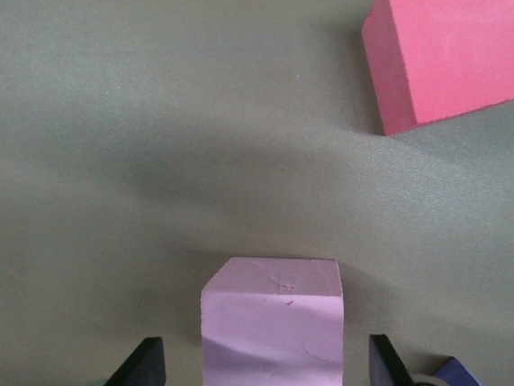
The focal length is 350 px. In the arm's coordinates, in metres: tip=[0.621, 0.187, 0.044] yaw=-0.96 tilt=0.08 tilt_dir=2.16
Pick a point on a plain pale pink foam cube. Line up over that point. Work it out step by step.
Plain pale pink foam cube: at (273, 311)
Going straight down, the gripper lands at: (267, 340)
Offset right in the picture ≈ 0.005 m
Offset up in the picture ≈ 0.019 m
Picture right, in the arm's axes = (cos(yaw), sin(yaw)) = (cos(-0.96), sin(-0.96)) = (0.574, -0.819)
Picture up, in the arm's axes = (-sin(yaw), cos(yaw)) = (0.819, 0.574)
Move = offset right * picture right + offset up * picture up = 0.005 * (0.574, -0.819) + 0.019 * (0.819, 0.574) = (0.018, 0.007) m
New position = tip + move = (0.621, 0.187) + (0.018, 0.007) = (0.639, 0.194) m
Length of the move = sqrt(0.018^2 + 0.007^2) = 0.019 m
Already lined up (within 0.02 m)? 0.019 < 0.02, so yes
